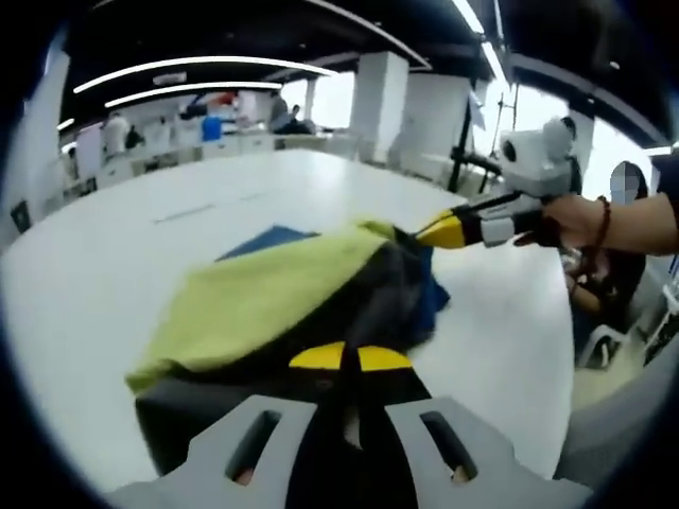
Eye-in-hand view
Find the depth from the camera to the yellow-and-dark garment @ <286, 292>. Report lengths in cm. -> roughly 12.8 cm
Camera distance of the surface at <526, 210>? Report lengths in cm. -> roughly 16.1 cm
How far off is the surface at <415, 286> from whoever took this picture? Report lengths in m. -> roughly 0.172 m
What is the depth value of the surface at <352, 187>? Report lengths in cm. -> roughly 52.4 cm
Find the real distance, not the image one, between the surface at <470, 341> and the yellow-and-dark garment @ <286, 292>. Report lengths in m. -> roughly 0.156 m
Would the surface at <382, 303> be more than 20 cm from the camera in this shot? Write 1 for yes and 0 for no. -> 0
